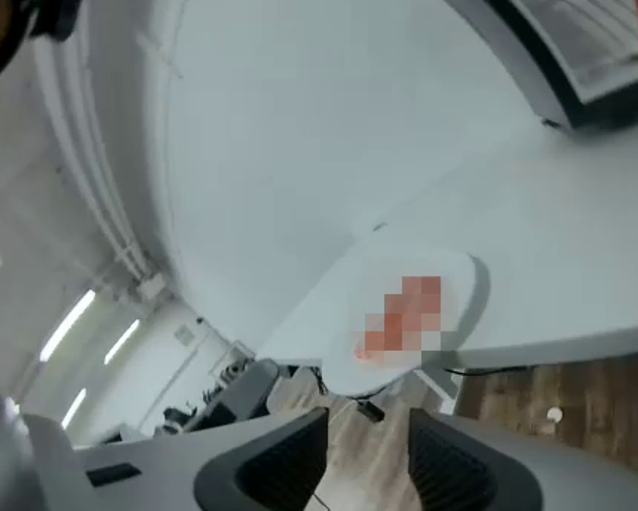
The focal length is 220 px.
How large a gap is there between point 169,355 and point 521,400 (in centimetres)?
835.7

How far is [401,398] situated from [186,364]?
744.1 centimetres

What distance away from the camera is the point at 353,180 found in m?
0.796

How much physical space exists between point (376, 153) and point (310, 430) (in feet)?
2.446

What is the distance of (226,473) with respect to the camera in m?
0.045

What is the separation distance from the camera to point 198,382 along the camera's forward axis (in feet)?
19.849

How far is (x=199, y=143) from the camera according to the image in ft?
4.133

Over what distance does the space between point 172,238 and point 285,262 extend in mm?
2109

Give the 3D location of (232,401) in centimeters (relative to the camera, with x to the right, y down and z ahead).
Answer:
(-7.0, 10.6, 14.7)

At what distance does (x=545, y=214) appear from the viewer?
0.136 meters

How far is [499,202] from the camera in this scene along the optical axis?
0.216 meters

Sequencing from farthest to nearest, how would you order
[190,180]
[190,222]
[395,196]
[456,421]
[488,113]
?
[190,222] > [190,180] > [395,196] > [488,113] > [456,421]

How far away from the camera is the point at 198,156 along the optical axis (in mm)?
1345

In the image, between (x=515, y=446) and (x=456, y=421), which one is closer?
(x=515, y=446)

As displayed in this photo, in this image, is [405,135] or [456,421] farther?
[405,135]

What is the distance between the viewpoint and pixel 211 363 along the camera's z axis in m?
6.423

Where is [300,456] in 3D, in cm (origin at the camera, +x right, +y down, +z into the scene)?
(-1.2, 8.1, 7.1)

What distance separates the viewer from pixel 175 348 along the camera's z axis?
6.395m

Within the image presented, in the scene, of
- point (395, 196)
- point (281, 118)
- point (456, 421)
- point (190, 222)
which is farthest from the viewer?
point (190, 222)

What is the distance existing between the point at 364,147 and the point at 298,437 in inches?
30.17

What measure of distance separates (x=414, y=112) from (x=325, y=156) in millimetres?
353

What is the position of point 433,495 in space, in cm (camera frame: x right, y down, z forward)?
(4.3, 9.8, 5.2)

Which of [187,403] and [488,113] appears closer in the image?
[488,113]
